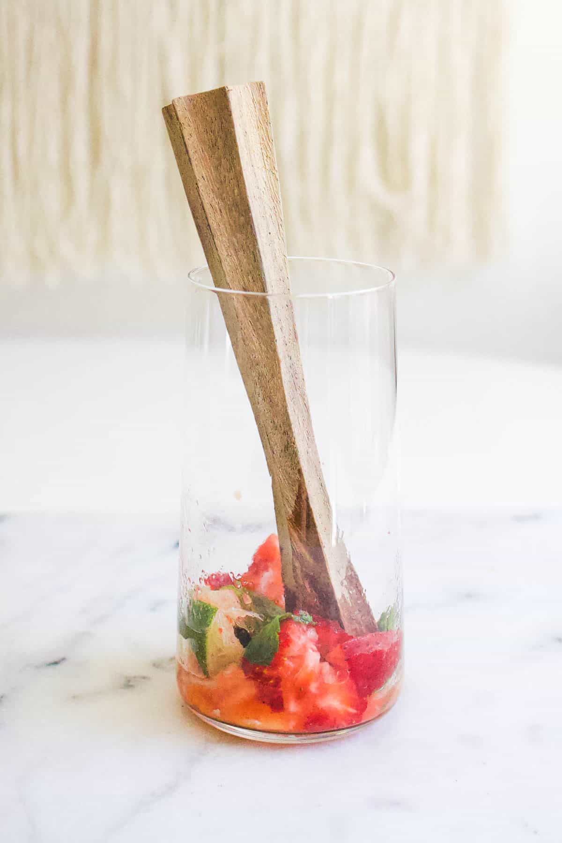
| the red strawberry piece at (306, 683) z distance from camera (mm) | 503 |
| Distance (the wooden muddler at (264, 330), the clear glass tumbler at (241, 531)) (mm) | 73 |
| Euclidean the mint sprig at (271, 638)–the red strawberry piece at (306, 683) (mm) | 19 |
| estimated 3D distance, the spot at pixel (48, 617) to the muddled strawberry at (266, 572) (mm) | 125 |
